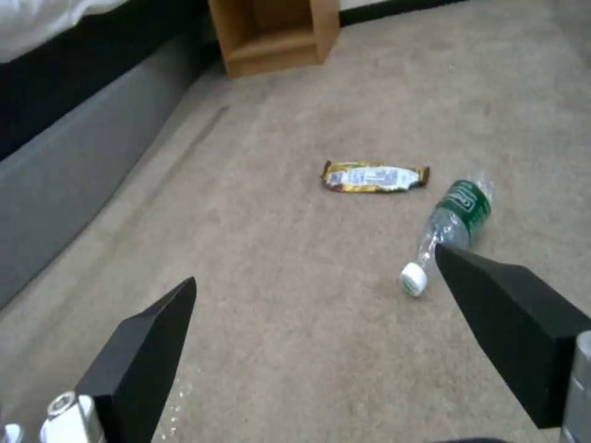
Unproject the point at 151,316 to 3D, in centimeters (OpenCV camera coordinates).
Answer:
(-4.9, 2.4, 10.1)

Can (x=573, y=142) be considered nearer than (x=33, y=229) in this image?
Yes

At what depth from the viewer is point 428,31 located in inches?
38.67

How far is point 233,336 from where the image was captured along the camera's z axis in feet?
1.42

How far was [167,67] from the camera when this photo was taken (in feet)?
3.55

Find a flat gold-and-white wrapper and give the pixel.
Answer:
(374,178)

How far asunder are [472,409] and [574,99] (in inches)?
21.59

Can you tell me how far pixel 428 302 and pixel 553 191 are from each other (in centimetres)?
25.3

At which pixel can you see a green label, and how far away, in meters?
(465, 200), 0.402 meters

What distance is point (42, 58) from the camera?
656mm

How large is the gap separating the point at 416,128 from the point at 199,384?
1.824 ft

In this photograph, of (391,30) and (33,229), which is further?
(391,30)

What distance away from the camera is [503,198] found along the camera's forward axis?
0.47 meters

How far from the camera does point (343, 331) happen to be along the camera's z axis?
395mm

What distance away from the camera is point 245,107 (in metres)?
0.96

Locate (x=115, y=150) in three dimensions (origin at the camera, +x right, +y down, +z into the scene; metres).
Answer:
(-0.494, -0.141, 0.817)

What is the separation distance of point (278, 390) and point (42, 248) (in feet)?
2.02

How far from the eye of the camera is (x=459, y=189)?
1.358ft
